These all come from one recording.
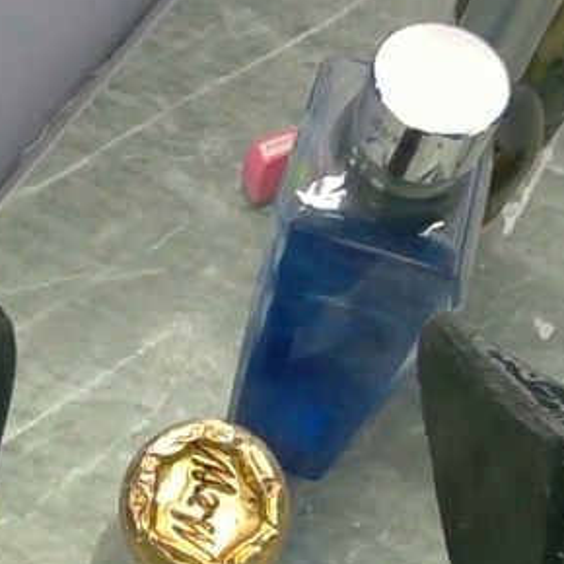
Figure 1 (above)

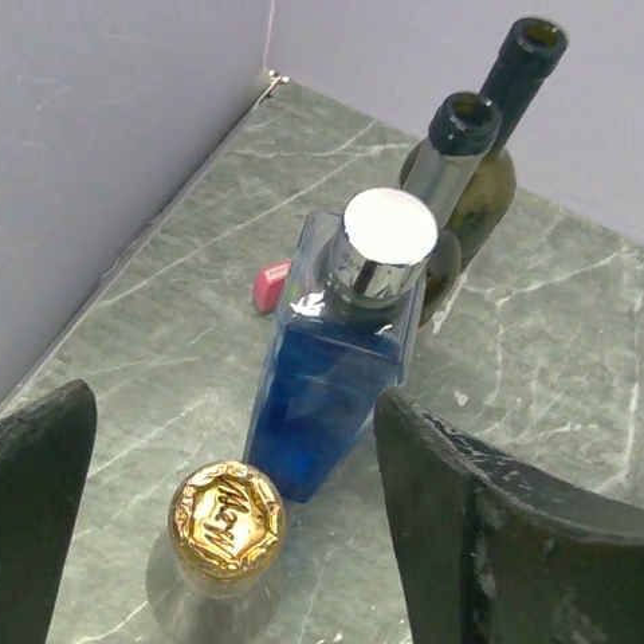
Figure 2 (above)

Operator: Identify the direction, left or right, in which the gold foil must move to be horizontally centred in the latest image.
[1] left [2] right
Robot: [2]
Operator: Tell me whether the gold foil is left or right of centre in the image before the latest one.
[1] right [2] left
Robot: [2]
